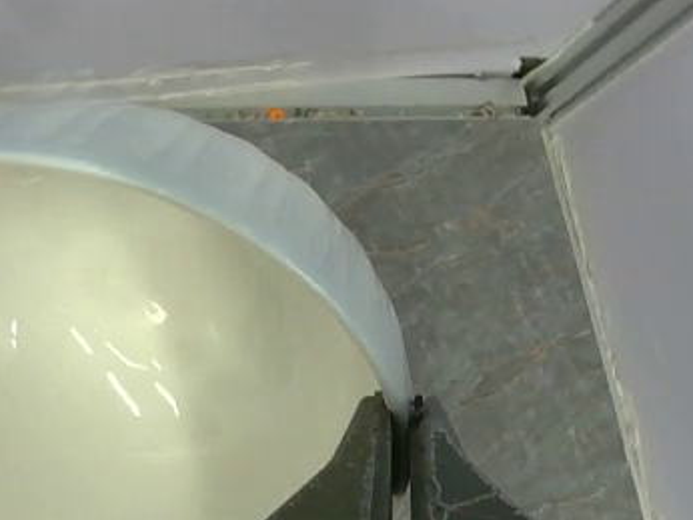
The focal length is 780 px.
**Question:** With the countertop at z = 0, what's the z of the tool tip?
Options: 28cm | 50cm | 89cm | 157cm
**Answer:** 28cm

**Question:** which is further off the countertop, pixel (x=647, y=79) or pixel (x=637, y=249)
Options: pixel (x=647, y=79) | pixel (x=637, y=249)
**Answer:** pixel (x=647, y=79)

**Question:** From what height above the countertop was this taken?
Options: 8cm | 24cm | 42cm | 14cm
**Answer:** 42cm

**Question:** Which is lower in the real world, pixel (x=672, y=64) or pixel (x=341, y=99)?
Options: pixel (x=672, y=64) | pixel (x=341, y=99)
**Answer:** pixel (x=341, y=99)

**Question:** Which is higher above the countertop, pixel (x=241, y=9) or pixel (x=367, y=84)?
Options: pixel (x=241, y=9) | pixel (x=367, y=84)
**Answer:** pixel (x=241, y=9)

